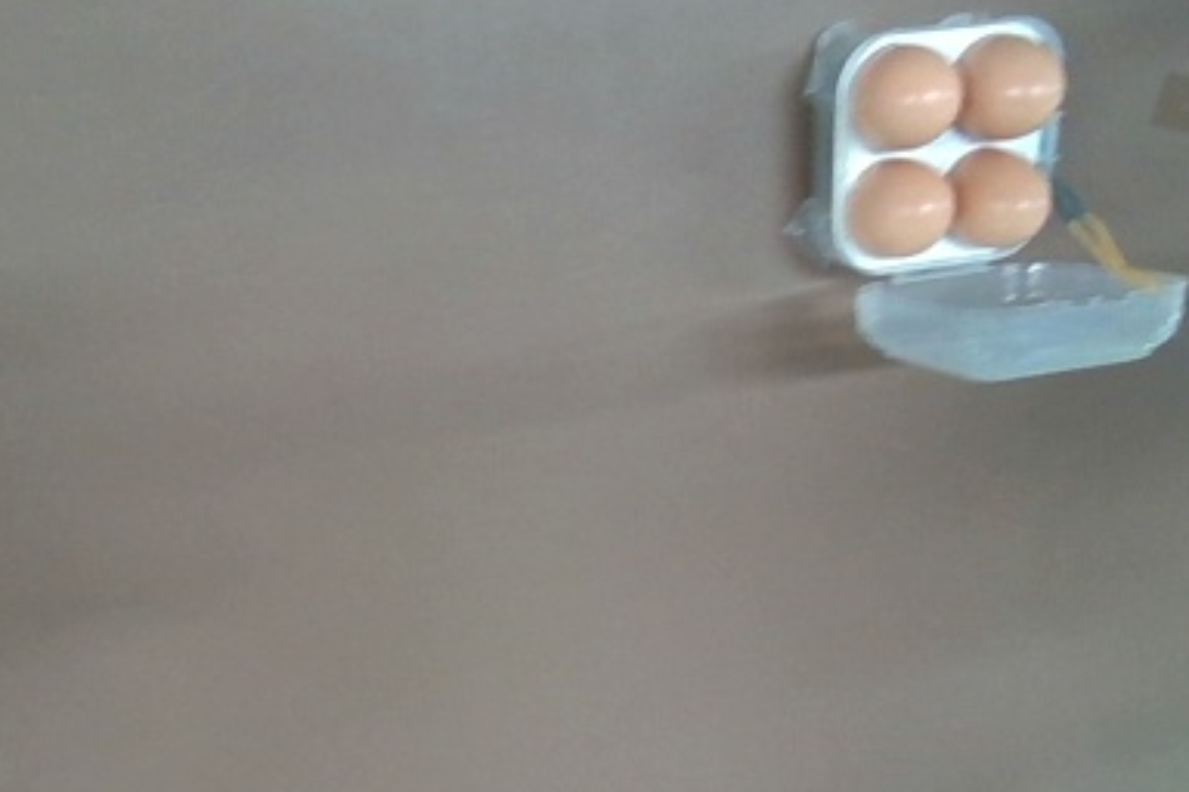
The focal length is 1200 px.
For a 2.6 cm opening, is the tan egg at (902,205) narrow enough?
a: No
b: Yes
a
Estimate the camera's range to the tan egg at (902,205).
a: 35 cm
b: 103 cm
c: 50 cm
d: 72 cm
c
